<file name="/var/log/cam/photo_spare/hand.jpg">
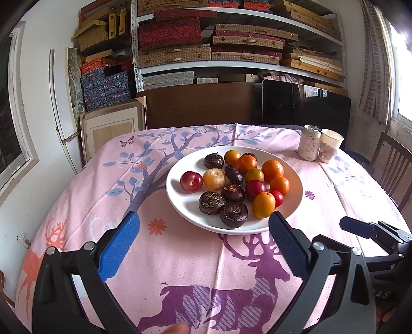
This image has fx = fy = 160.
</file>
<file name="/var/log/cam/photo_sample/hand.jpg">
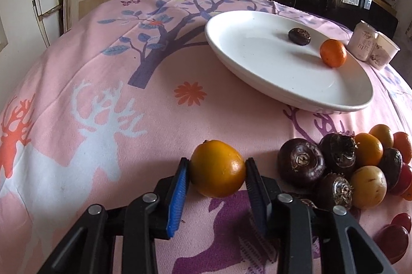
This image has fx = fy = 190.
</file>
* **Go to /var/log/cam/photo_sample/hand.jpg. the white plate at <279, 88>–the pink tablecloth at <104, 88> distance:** 7.0 in
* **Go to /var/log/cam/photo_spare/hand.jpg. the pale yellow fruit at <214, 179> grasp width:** 1.6 in
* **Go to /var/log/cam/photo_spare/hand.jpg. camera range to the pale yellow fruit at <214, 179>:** 11.0 in
